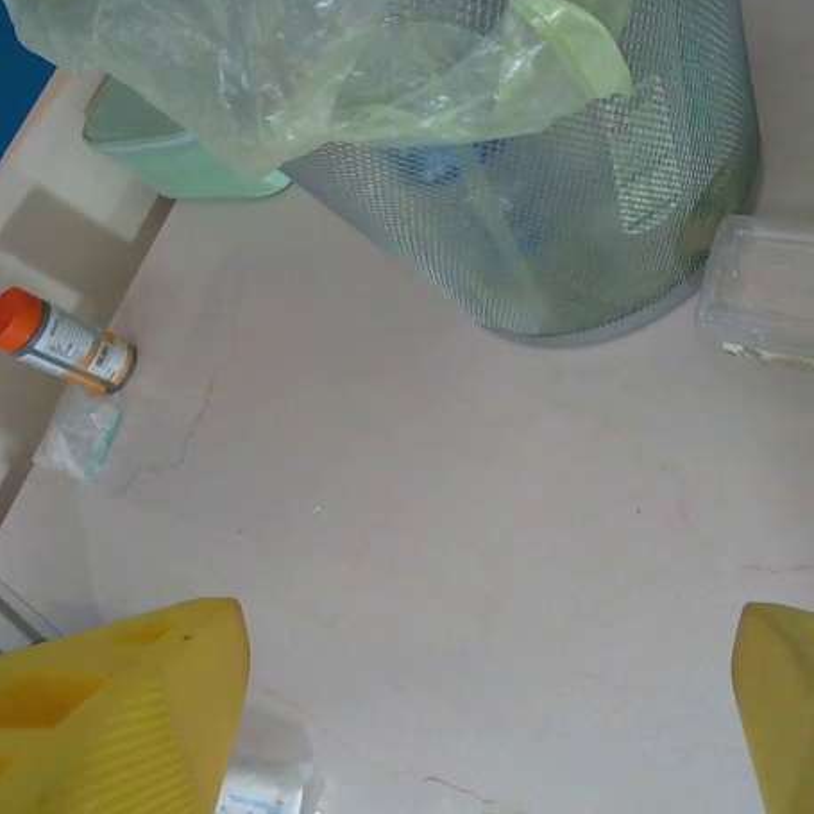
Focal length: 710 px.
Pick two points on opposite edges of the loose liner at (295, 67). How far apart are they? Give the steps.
Physical span ≈ 17.7 cm
Edges: (63, 67), (627, 67)
Span in pixels = 627 - 63 = 564 px
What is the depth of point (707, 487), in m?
0.342
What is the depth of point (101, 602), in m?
0.530
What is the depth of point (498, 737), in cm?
34.4
